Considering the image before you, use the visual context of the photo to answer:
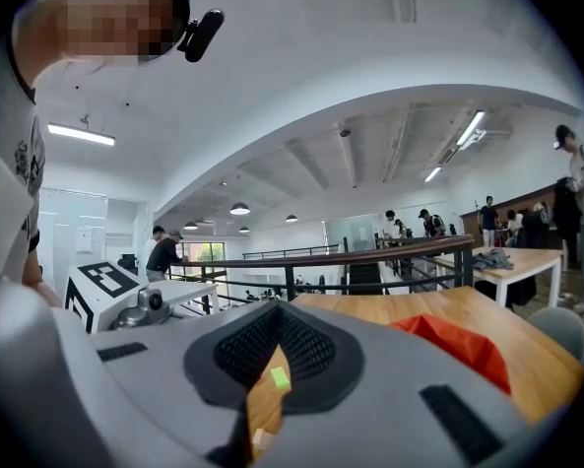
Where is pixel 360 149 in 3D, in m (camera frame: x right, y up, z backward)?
(1.957, 2.349, -3.639)

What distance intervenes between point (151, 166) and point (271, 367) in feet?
13.172

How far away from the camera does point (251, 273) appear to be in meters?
6.635

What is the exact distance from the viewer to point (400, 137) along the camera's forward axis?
8.956 feet

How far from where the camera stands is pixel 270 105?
1.210m

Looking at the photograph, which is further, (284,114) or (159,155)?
(159,155)

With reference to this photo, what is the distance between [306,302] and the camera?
2.582ft

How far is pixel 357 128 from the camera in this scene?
283.9cm

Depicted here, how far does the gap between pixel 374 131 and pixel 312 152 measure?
165.7cm

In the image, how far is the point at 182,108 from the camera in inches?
54.75

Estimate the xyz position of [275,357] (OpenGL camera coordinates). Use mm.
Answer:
(-44, -368, -370)

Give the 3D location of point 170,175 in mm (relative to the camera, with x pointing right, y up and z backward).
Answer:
(-2320, 1119, -2230)

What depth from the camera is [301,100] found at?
1064 mm

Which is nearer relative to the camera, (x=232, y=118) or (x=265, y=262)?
(x=265, y=262)

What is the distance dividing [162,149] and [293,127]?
2676mm

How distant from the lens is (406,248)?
0.798 meters

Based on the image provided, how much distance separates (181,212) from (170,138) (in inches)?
161.35

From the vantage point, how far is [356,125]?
2750 millimetres

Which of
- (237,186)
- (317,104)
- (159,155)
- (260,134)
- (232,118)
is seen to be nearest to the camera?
(317,104)

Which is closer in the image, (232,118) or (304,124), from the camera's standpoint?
(304,124)

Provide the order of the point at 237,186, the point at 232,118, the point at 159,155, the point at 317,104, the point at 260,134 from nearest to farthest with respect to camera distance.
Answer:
the point at 317,104 → the point at 260,134 → the point at 232,118 → the point at 159,155 → the point at 237,186

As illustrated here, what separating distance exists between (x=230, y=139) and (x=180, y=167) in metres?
1.345

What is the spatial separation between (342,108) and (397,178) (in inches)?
222.42
